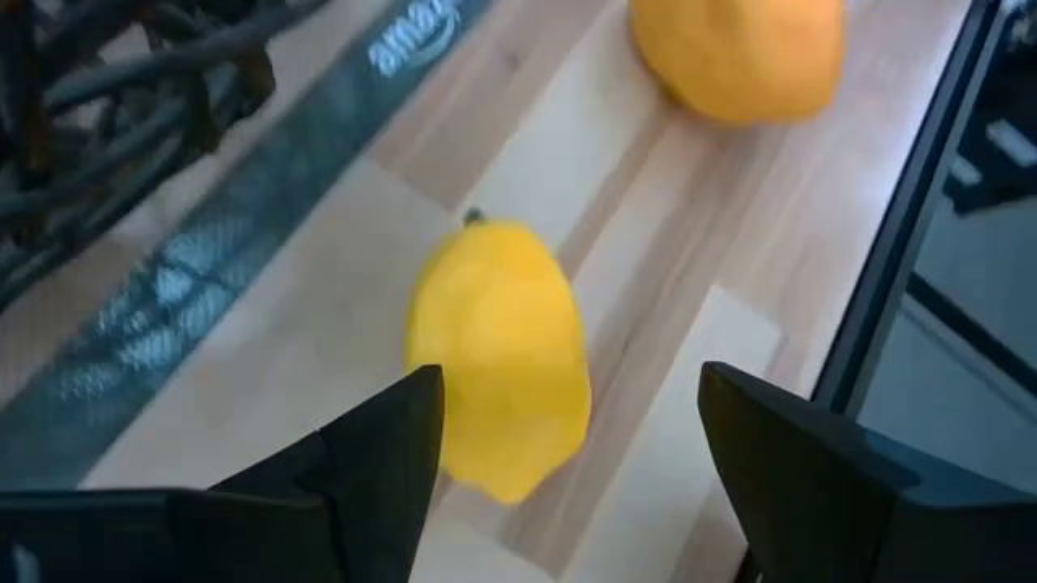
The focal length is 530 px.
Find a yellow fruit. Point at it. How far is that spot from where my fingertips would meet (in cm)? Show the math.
Where the fingertips would meet: at (572, 389), depth ≈ 11.0 cm
Yellow fruit: at (495, 318), depth ≈ 12.1 cm
Forward = object depth − fingertip depth = 12.1 − 11.0 = 1.1 cm
Right of the fingertips ≈ -1.7 cm
Down from the fingertips ≈ -1.4 cm
Total distance = √(forward² + right² + down²) = √(1.1² + (-1.7)² + (-1.4)²) = 2.5 cm
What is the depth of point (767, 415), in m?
0.081
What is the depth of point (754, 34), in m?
0.157
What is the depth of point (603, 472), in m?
0.163
